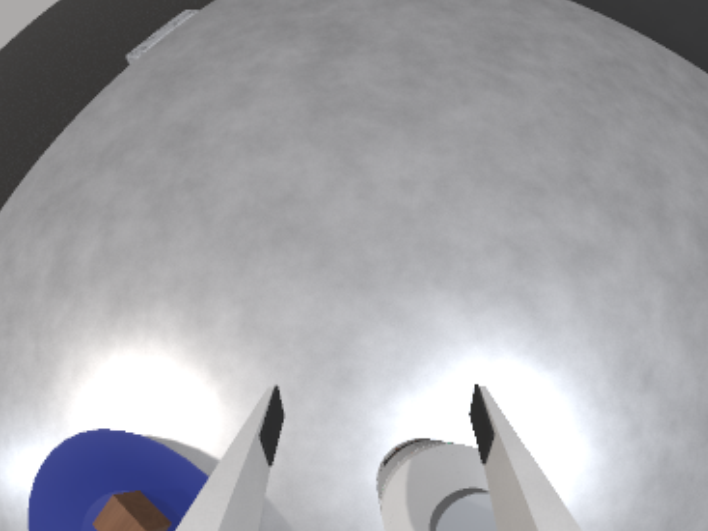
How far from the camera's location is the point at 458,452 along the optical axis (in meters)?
0.149

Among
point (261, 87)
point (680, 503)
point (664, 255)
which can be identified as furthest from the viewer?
point (261, 87)

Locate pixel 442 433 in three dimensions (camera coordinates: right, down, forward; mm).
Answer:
(63, 123, 250)

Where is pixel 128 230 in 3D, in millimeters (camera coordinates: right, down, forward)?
(-229, -32, 331)

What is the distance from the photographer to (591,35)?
1.566 ft

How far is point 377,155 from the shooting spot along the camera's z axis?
35.7cm

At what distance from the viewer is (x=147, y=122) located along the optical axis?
397 mm

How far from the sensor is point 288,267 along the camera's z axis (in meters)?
0.310

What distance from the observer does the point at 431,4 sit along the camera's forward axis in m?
0.497

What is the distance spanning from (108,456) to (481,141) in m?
0.455

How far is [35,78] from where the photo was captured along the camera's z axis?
64.98 inches

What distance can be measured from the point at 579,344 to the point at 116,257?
43.1cm

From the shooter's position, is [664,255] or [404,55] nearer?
[664,255]

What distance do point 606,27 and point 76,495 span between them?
1011 millimetres

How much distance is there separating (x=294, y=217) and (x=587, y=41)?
1.888 feet

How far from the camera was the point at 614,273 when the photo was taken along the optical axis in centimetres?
29.5

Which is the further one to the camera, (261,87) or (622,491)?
(261,87)
